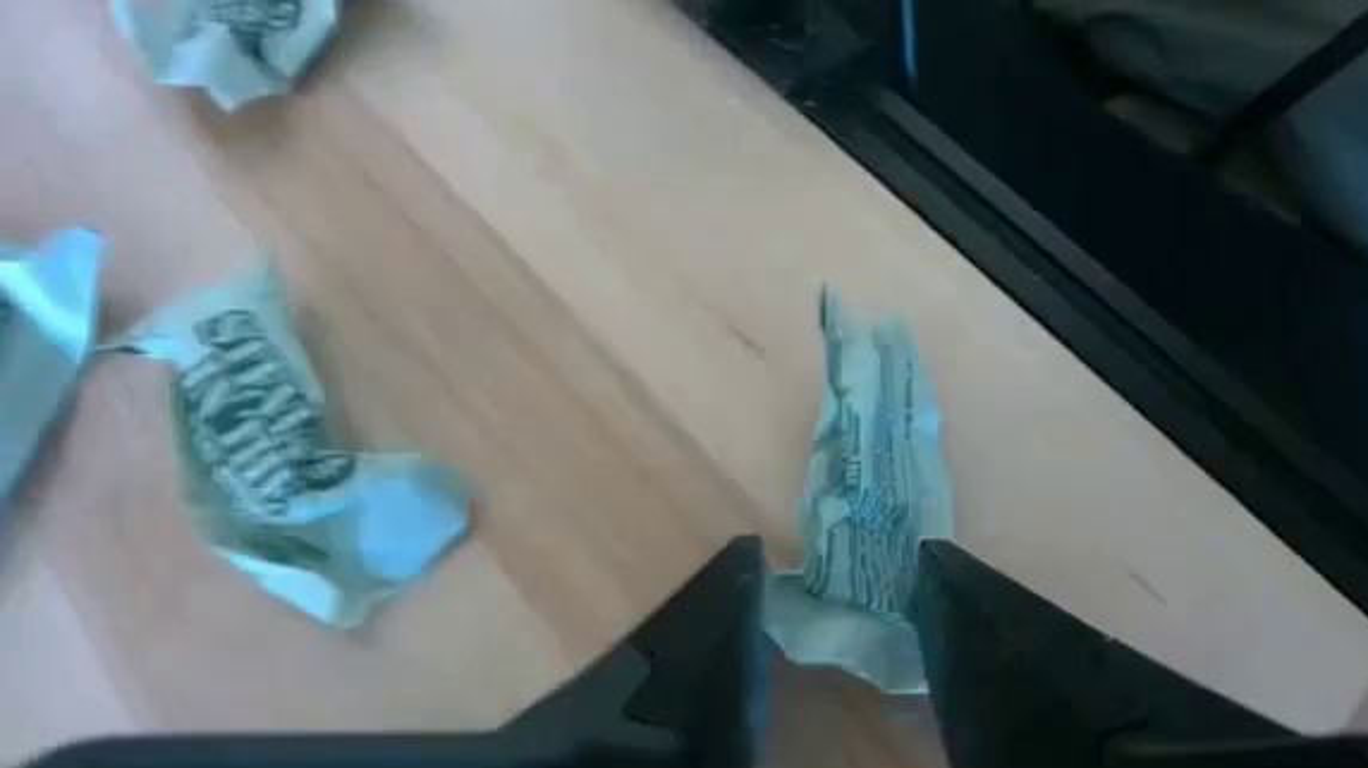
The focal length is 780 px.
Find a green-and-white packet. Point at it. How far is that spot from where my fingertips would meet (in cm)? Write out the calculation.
Where the fingertips would meet: pixel (844, 573), depth ≈ 11.0 cm
Green-and-white packet: pixel (331, 522), depth ≈ 9.8 cm
Forward = object depth - fingertip depth = 9.8 - 11.0 = -1.2 cm
Right of the fingertips ≈ -6.6 cm
Down from the fingertips ≈ -0.8 cm
Straight-line distance = √(forward² + right² + down²) = √((-1.2)² + (-6.6)² + (-0.8)²) = 6.8 cm
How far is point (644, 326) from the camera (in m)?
0.13
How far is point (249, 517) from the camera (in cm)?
9.7
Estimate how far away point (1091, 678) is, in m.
0.07
